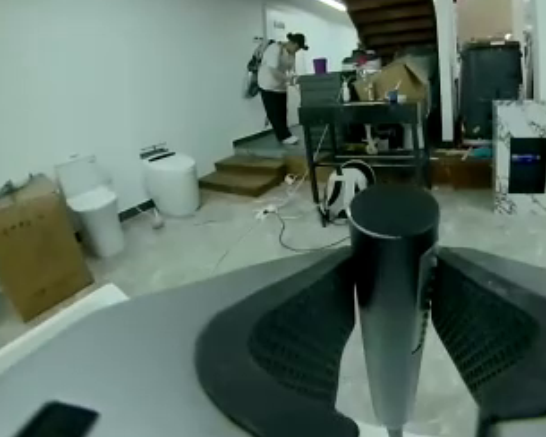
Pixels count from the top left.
**Camera-to-point 253,51 range in feet?**
About 11.8 feet

**In the actual world, point 366,18 is how far from point 460,181 in feet?**
About 9.2 feet

**Tell which is farther away: point 366,18 or point 307,33.**
Point 307,33

